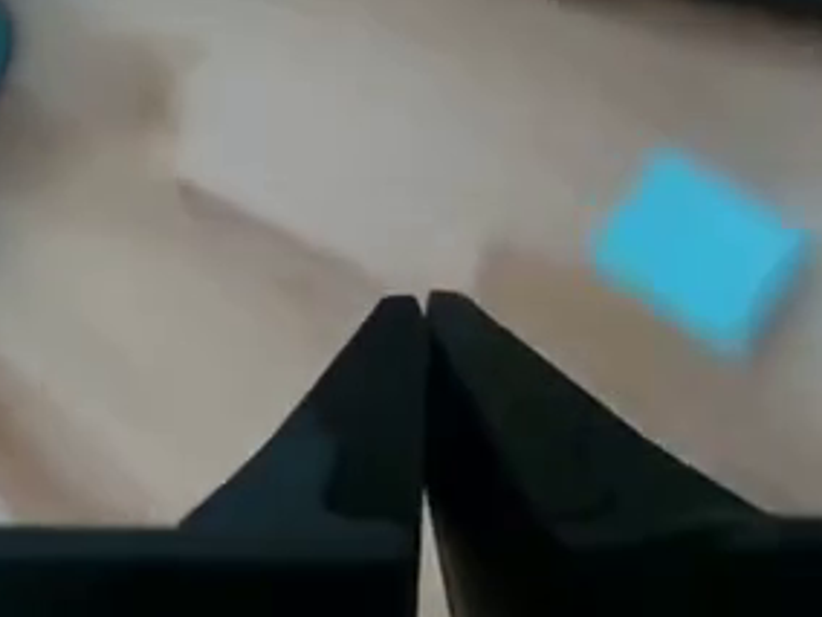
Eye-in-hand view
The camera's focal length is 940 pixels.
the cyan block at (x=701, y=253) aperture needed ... 4.0 cm
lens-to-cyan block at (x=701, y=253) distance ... 21.0 cm
